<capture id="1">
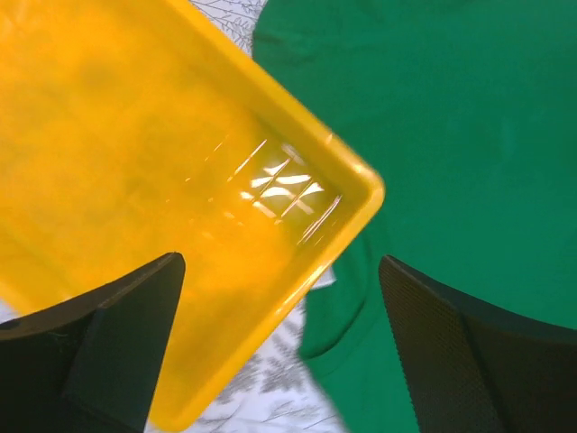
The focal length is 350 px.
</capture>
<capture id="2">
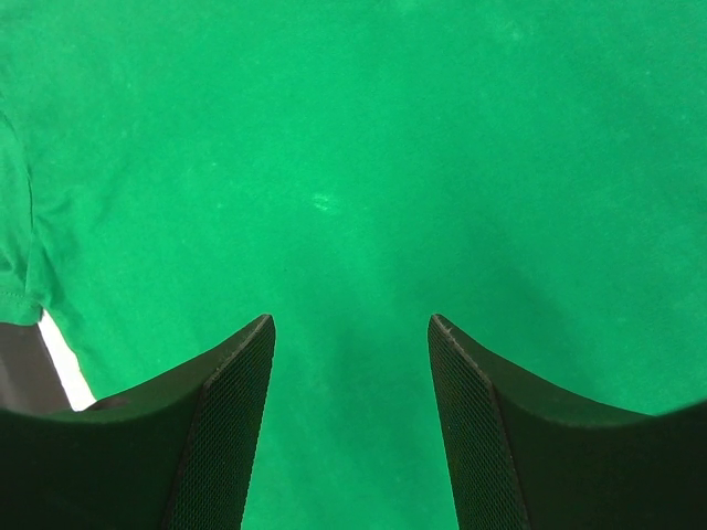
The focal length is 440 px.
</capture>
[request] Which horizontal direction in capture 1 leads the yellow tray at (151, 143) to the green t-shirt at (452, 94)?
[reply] right
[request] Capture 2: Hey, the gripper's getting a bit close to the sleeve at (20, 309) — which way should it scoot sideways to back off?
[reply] right
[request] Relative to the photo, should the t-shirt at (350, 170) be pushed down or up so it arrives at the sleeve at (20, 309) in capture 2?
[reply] down
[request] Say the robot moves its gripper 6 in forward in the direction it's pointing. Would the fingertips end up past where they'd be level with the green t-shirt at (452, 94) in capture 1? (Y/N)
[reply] N
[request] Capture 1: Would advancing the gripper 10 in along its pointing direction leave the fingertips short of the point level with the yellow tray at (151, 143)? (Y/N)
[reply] N
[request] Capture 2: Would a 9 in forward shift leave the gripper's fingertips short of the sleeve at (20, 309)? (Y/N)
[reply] N
